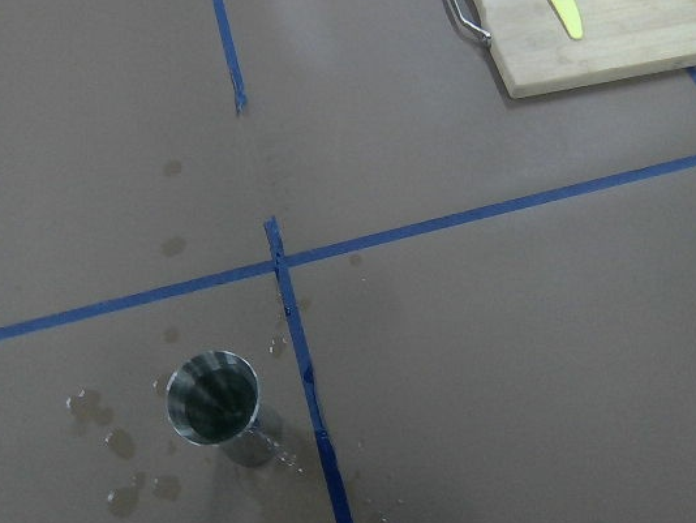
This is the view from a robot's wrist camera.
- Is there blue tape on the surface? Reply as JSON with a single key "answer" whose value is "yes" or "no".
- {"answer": "yes"}
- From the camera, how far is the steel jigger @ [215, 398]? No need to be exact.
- 34 cm.
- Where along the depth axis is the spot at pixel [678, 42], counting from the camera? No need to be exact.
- 53 cm.
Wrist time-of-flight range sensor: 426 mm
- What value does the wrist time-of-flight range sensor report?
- 426 mm
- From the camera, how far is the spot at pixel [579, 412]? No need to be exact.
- 41 cm.
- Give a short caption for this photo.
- Metal cup on a blue-taped surface
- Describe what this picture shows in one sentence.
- A metal cup stands on a grey-brown surface marked with blue tape and spotted with drops of liquid, with part of a wooden board holding a yellow-green object at the top right.
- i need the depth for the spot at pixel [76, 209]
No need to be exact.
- 49 cm.
